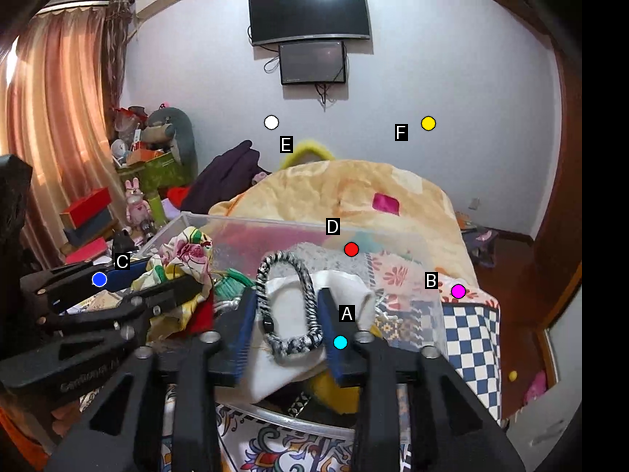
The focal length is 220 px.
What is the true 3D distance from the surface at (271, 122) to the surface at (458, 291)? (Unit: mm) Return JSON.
{"result_mm": 1463}

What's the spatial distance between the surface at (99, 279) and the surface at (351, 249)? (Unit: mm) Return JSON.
{"result_mm": 211}

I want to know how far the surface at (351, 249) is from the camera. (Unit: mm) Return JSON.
{"result_mm": 200}

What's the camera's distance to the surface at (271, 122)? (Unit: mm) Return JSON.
{"result_mm": 1363}

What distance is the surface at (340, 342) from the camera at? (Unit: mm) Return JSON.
{"result_mm": 79}

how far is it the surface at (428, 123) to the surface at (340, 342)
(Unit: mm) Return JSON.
{"result_mm": 1534}

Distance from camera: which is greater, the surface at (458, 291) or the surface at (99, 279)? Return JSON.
{"result": "surface at (458, 291)"}

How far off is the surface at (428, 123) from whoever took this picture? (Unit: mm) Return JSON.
{"result_mm": 1060}

